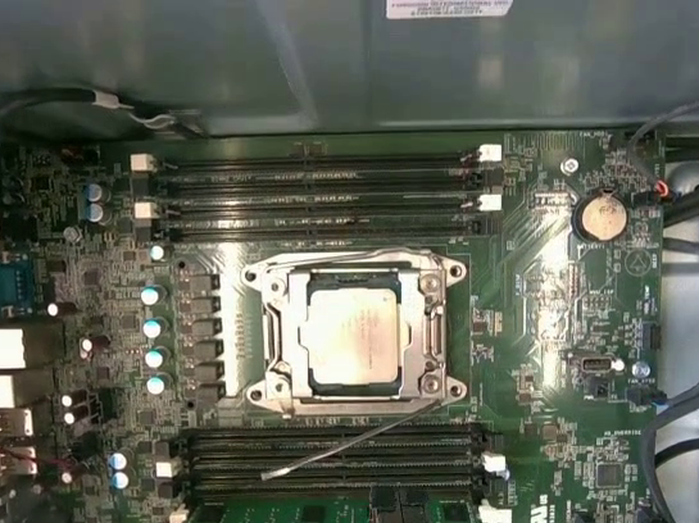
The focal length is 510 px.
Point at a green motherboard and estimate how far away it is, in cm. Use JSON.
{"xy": [550, 313], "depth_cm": 23.6}
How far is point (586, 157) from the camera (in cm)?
22.9
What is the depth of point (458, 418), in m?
0.24
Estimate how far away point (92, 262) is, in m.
0.23
